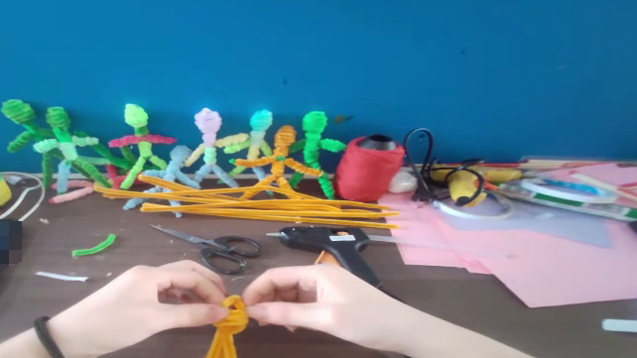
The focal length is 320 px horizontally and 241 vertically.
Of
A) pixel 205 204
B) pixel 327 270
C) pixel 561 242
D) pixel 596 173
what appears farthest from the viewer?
pixel 596 173

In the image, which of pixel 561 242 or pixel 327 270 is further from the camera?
pixel 561 242

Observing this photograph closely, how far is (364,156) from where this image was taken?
0.404m

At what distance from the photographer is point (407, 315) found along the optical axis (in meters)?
0.199

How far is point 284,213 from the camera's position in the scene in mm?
383

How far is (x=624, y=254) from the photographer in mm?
404

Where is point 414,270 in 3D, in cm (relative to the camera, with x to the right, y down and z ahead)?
(9.4, 12.2, 33.6)

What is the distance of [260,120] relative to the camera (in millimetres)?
405

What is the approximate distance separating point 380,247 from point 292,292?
160 mm

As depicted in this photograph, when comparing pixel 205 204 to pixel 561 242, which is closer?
pixel 205 204

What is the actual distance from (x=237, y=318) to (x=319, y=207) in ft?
0.774

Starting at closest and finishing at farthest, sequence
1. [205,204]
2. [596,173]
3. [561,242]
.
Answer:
1. [205,204]
2. [561,242]
3. [596,173]

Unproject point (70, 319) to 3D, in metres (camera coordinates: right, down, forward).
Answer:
(-0.131, 0.098, 0.127)

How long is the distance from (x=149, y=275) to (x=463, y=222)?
0.368 m

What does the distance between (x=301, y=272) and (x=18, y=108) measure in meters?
0.392

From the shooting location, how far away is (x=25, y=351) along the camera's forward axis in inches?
4.30

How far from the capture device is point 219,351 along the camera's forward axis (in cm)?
17.2

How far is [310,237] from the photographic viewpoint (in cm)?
32.8

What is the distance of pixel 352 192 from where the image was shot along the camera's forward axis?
1.410 feet

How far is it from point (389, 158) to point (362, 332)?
273mm

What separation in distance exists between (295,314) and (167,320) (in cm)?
8.0

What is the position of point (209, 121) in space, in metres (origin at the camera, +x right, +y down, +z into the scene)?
(-0.126, -0.090, 0.381)
